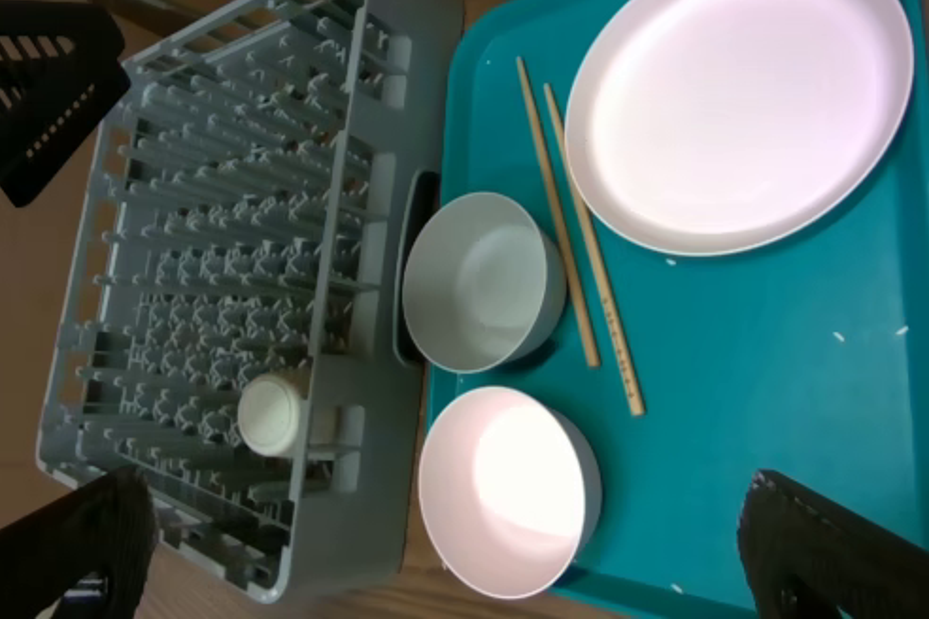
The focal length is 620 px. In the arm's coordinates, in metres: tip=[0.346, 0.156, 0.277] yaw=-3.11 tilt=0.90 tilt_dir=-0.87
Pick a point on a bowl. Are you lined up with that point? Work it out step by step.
Bowl: at (484, 282)
Going straight down, the gripper lands at: (789, 448)
Gap right in the picture: about -0.189 m
Gap up in the picture: about 0.114 m
Picture right, in the arm's axes = (cos(yaw), sin(yaw)) = (cos(-3.11), sin(-3.11)) = (-1.000, -0.032)
Picture up, in the arm's axes = (-sin(yaw), cos(yaw)) = (0.032, -1.000)
Move = gap right * picture right + gap up * picture up = -0.189 * (-1.000, -0.032) + 0.114 * (0.032, -1.000) = (0.193, -0.108) m
New position = tip + move = (0.346, 0.156) + (0.193, -0.108) = (0.539, 0.048) m
Length of the move = sqrt(0.193^2 + (-0.108)^2) = 0.221 m
Lined up (within 0.02 m)? 0.221 >= 0.02, so no
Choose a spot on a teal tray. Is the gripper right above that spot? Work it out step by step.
Teal tray: at (809, 404)
Going straight down, the gripper lands at: (789, 448)
Gap right in the picture: about 0.012 m
Gap up in the picture: about 0.023 m
Picture right, in the arm's axes = (cos(yaw), sin(yaw)) = (cos(-3.11), sin(-3.11)) = (-1.000, -0.032)
Picture up, in the arm's axes = (-sin(yaw), cos(yaw)) = (0.032, -1.000)
Move = gap right * picture right + gap up * picture up = 0.012 * (-1.000, -0.032) + 0.023 * (0.032, -1.000) = (-0.011, -0.023) m
New position = tip + move = (0.346, 0.156) + (-0.011, -0.023) = (0.335, 0.133) m
Length of the move = sqrt((-0.011)^2 + (-0.023)^2) = 0.025 m
Lined up (within 0.02 m)? 0.025 >= 0.02, so no
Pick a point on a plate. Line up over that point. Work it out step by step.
Plate: at (741, 91)
Going straight down, the gripper lands at: (789, 448)
Gap right in the picture: about -0.002 m
Gap up in the picture: about 0.201 m
Picture right, in the arm's axes = (cos(yaw), sin(yaw)) = (cos(-3.11), sin(-3.11)) = (-1.000, -0.032)
Picture up, in the arm's axes = (-sin(yaw), cos(yaw)) = (0.032, -1.000)
Move = gap right * picture right + gap up * picture up = -0.002 * (-1.000, -0.032) + 0.201 * (0.032, -1.000) = (0.008, -0.201) m
New position = tip + move = (0.346, 0.156) + (0.008, -0.201) = (0.354, -0.045) m
Length of the move = sqrt(0.008^2 + (-0.201)^2) = 0.201 m
Lined up to begin with (within 0.02 m)? 0.201 >= 0.02, so no
